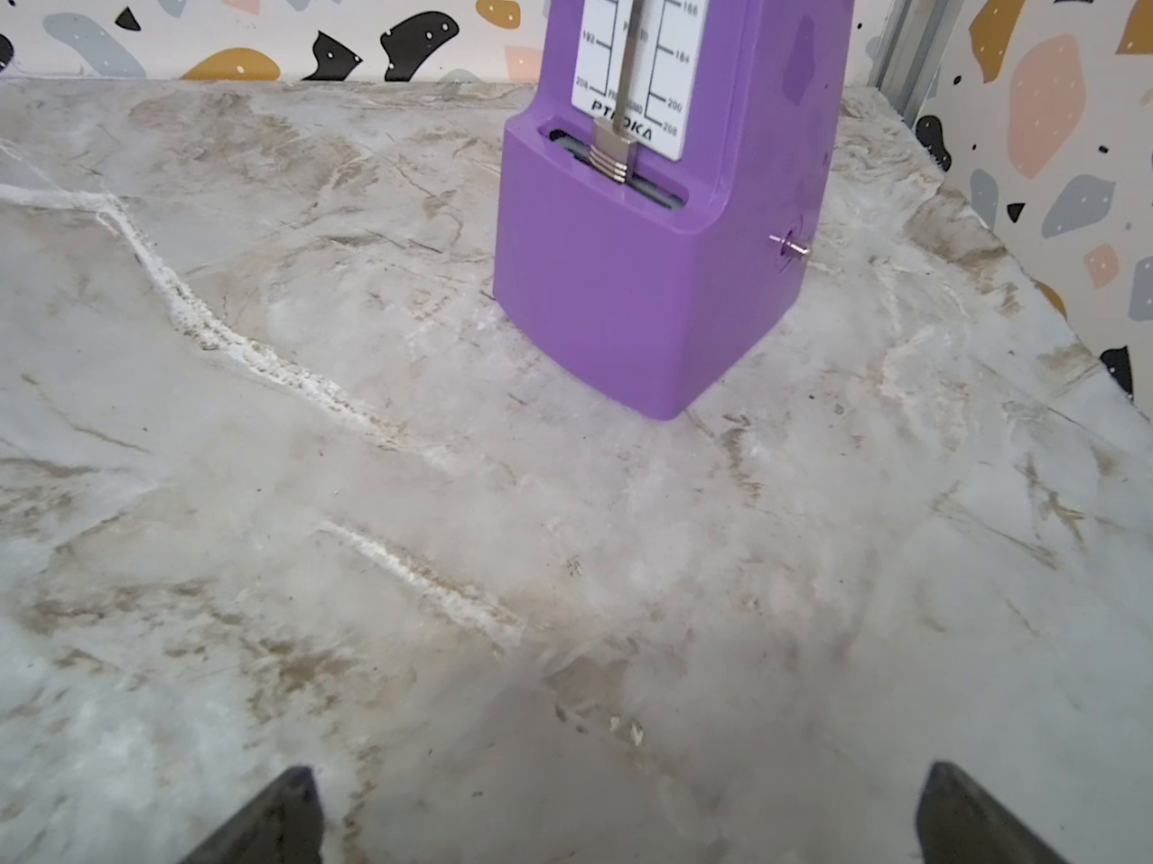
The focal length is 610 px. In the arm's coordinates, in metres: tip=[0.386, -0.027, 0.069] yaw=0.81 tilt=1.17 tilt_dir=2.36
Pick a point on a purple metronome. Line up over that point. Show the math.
Purple metronome: pixel (613, 271)
Where the gripper would land: (609, 861)
Offset right in the image ≈ -0.006 m
Offset up in the image ≈ 0.137 m
Image right, in the arm's axes = (cos(yaw), sin(yaw)) = (cos(0.81), sin(0.81)) = (0.689, 0.724)
Image up, in the arm's axes = (-sin(yaw), cos(yaw)) = (-0.724, 0.689)
Move = offset right × image right + offset up × image up = -0.006 × (0.689, 0.724) + 0.137 × (-0.724, 0.689) = (-0.103, 0.090) m
New position = tip + move = (0.386, -0.027) + (-0.103, 0.090) = (0.283, 0.063) m
Length of the move = √((-0.103)² + 0.090²) = 0.137 m
Already lined up (within 0.02 m)? 0.137 ≥ 0.02, so no
